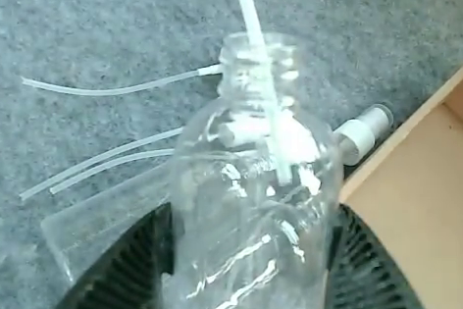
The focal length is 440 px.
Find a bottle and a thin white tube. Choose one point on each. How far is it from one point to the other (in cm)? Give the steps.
Bottle: pixel (254, 233), depth: about 11.9 cm
Thin white tube: pixel (153, 153), depth: about 23.4 cm
Difference across the image: about 5.8 cm
Depth difference = 23.4 - 11.9 = 11.5 cm
Distance = sqrt(difference across the image^2 + depth difference^2) = sqrt(5.8^2 + 11.5^2) = 12.9 cm
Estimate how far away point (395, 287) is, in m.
0.09
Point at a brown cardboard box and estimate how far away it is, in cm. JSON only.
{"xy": [461, 194], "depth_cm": 27.5}
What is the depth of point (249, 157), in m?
0.12
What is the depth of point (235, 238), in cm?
11.9
